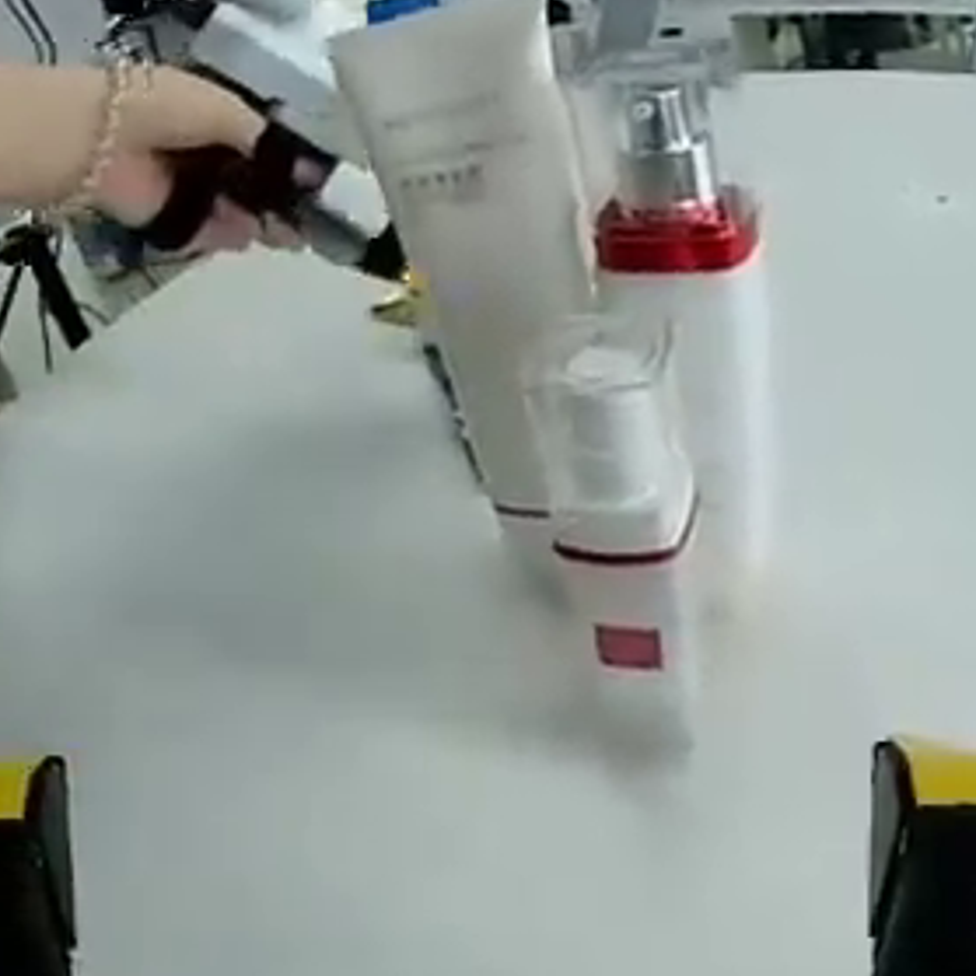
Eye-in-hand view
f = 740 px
Which direction on screen, down or up, brings the white tube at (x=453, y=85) to the small bottle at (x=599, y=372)?
down

With an aperture of 1 cm, is the gripper too narrow for the small bottle?
yes

